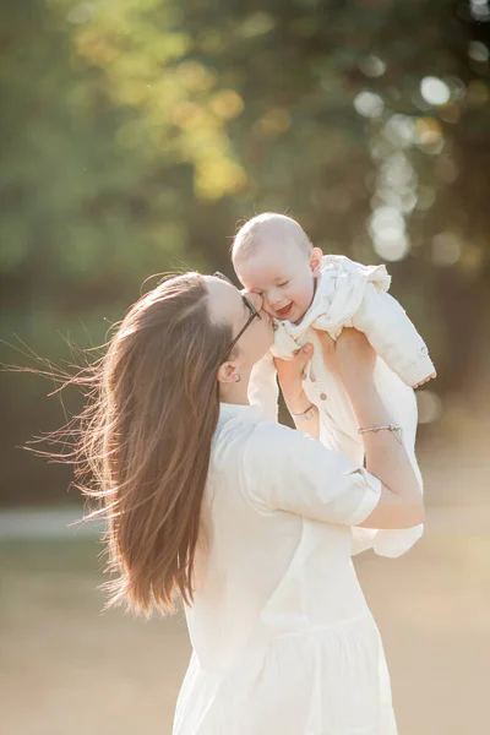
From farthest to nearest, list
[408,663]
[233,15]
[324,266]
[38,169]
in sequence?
[233,15]
[38,169]
[408,663]
[324,266]

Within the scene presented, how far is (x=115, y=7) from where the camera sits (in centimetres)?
2677

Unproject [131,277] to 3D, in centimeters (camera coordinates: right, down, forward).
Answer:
(-111, -88, 2530)

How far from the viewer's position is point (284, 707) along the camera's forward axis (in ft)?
14.5

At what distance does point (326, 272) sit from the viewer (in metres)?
5.76

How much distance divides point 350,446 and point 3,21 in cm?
1999

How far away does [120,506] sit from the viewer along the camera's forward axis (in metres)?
4.57

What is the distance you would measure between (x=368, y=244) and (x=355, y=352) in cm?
2920

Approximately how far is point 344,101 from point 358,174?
7.26ft

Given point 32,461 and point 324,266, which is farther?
point 32,461

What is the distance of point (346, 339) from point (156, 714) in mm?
6234

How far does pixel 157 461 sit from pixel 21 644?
32.0 feet

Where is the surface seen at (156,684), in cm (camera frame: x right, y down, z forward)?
(-43, 152, 1235)

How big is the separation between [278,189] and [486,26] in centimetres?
678

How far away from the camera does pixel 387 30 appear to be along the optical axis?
33250mm

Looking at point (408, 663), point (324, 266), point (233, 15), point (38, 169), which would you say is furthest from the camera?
point (233, 15)

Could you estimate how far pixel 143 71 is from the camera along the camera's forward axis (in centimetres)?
2667

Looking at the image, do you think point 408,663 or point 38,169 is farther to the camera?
point 38,169

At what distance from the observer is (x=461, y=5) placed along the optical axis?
34.4 m

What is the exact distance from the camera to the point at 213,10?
3170 centimetres

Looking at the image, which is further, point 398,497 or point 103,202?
point 103,202

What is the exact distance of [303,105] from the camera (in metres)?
31.6

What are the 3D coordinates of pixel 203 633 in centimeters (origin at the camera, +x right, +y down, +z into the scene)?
(-7, 47, 457)
